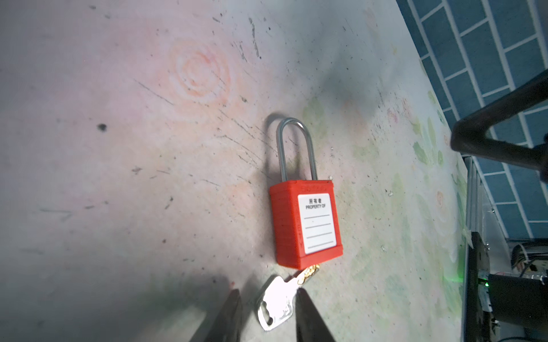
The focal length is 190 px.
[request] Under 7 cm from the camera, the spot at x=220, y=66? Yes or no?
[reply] no
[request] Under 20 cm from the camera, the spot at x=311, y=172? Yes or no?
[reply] yes
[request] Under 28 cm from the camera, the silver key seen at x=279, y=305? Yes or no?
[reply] yes
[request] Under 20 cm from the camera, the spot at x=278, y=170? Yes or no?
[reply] yes
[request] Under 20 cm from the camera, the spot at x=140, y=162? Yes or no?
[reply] yes
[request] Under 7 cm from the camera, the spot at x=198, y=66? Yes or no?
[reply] no
